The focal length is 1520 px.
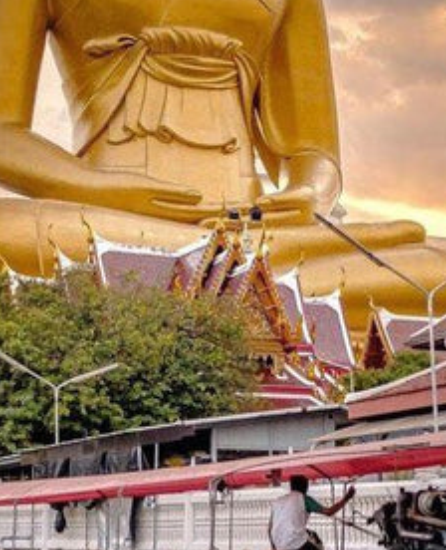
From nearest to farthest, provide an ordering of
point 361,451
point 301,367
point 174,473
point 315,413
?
point 361,451 < point 174,473 < point 315,413 < point 301,367

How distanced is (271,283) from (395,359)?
350 centimetres

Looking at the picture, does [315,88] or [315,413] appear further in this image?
[315,88]

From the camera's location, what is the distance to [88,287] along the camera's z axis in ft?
98.1

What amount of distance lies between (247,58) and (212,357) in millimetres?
13524

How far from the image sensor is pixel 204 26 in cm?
3987

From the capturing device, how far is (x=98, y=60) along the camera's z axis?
3986 centimetres

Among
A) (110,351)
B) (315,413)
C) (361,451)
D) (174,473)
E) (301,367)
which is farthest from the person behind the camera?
(301,367)

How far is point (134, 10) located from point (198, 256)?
24.4 feet

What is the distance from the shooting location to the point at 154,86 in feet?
130

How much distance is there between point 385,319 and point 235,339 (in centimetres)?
1010

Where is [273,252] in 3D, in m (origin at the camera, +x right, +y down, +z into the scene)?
(1.30, -0.59, 39.08)

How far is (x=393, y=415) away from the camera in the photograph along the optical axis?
20.1 m

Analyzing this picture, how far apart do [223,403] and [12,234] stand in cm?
1071

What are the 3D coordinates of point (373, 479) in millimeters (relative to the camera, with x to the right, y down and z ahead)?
(1912, 2594, 19623)

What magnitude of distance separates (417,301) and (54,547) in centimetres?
1661

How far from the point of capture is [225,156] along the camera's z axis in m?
40.5

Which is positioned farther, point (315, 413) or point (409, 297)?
point (409, 297)

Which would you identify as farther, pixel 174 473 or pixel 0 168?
pixel 0 168

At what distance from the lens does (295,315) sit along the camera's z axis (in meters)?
37.1

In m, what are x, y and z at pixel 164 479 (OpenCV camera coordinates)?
(-0.62, 2.15, 16.19)

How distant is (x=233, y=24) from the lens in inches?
1585

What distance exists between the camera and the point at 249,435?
82.9 ft
